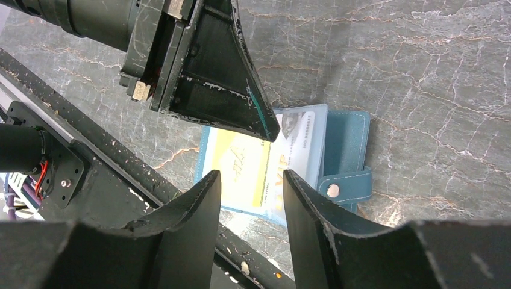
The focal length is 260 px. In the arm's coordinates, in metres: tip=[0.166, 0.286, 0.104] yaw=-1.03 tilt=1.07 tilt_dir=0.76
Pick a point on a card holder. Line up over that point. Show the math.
Card holder: pixel (344, 183)
Going straight down, the gripper lands at: (291, 177)
Offset right in the picture ≈ 0.047 m
Offset up in the picture ≈ -0.005 m
Picture right, in the arm's axes = (cos(yaw), sin(yaw)) = (cos(-1.03), sin(-1.03)) = (0.515, -0.857)
Picture up, in the arm's axes = (-sin(yaw), cos(yaw)) = (0.857, 0.515)
Move = offset right × picture right + offset up × picture up = 0.047 × (0.515, -0.857) + (-0.005) × (0.857, 0.515) = (0.020, -0.043) m
Goal = tip + move = (0.166, 0.286) + (0.020, -0.043) = (0.186, 0.243) m
Length of the move = √(0.020² + (-0.043)²) = 0.047 m
Lined up to begin with (within 0.02 m)? 0.047 ≥ 0.02, so no
